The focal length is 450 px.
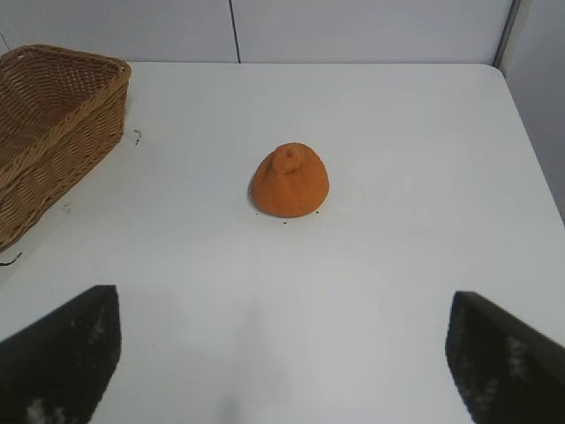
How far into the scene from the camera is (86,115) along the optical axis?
472 millimetres

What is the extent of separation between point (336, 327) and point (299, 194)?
13.3 centimetres

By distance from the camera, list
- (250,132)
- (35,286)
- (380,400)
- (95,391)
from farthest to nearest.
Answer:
(250,132) > (35,286) > (380,400) > (95,391)

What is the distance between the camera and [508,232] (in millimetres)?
450

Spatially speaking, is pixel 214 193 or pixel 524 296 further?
pixel 214 193

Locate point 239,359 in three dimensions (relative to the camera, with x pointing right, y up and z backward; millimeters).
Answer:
(-36, -125, -362)

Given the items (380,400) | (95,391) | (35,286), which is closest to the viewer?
(95,391)

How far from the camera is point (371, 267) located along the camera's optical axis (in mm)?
424

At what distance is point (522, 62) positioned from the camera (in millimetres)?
635

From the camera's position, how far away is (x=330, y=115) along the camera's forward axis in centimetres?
60.4

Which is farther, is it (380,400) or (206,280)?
(206,280)

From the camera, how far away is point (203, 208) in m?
0.48

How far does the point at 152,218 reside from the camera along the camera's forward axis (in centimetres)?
47.3

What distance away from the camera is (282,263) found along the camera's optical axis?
429 mm

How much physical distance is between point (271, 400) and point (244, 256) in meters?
0.14

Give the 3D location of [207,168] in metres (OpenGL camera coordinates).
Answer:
(-0.091, 0.040, -0.530)

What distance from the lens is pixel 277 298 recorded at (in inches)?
15.81

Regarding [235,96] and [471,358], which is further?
[235,96]

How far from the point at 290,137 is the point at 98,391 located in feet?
1.58

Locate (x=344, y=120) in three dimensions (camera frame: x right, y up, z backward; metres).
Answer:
(0.078, 0.107, -0.595)

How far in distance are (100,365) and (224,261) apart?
0.32 meters

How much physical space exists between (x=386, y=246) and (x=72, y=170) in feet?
1.12

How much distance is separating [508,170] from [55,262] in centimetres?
48.8
